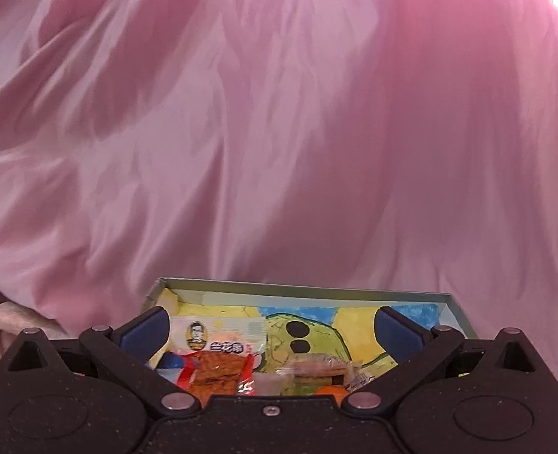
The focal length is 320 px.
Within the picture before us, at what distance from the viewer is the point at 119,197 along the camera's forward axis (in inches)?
14.55

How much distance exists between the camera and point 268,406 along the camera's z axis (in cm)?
5.9

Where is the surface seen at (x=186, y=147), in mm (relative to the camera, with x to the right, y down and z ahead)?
(-116, -102, 384)

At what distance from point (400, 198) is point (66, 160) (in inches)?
18.46

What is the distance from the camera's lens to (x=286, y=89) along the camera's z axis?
0.321m

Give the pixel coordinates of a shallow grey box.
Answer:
(302, 292)

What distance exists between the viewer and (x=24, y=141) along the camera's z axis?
1.092 feet

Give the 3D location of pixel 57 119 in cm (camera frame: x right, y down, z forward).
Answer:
(-31.6, -15.6, 35.6)

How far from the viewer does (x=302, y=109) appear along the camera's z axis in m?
0.320

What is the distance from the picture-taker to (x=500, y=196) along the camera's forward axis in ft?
1.398

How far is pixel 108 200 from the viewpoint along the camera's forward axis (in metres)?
0.365

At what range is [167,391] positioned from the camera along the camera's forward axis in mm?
61

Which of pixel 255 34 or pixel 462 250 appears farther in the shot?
pixel 462 250

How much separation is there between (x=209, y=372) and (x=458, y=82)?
484mm

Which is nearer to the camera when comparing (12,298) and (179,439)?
(179,439)

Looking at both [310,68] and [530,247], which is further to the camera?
[530,247]

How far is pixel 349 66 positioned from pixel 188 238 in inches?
10.62

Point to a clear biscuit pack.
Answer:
[319, 367]

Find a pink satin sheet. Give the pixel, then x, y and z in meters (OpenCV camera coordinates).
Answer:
(268, 131), at (-0.012, -0.106, 0.344)
